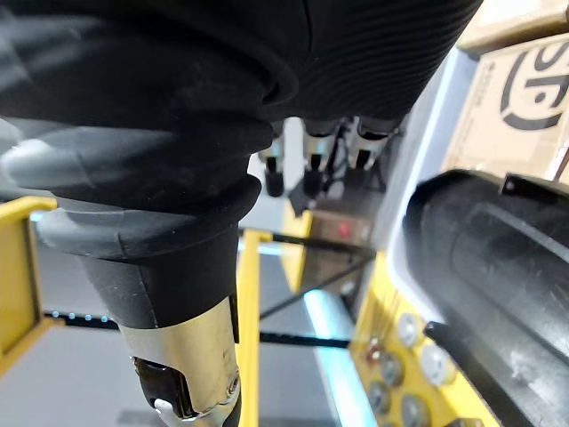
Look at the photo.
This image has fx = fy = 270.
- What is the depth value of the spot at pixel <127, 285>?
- 6.9 centimetres
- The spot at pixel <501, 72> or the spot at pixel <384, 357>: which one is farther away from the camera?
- the spot at pixel <384, 357>
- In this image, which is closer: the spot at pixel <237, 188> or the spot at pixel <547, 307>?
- the spot at pixel <237, 188>
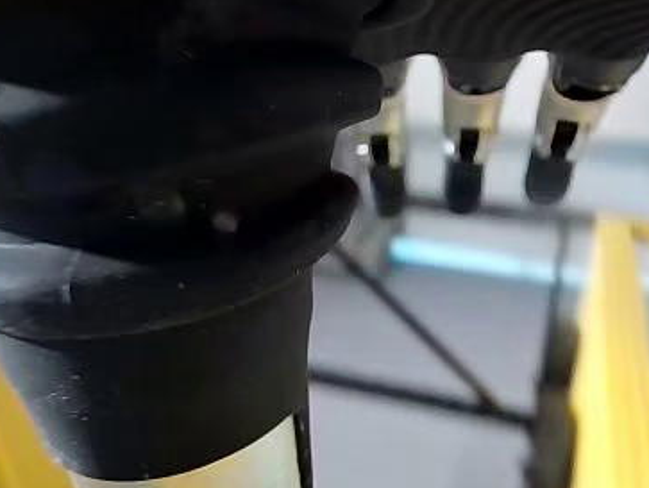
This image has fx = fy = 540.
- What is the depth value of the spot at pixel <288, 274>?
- 7.4 centimetres
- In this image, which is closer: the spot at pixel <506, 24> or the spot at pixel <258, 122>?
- the spot at pixel <258, 122>
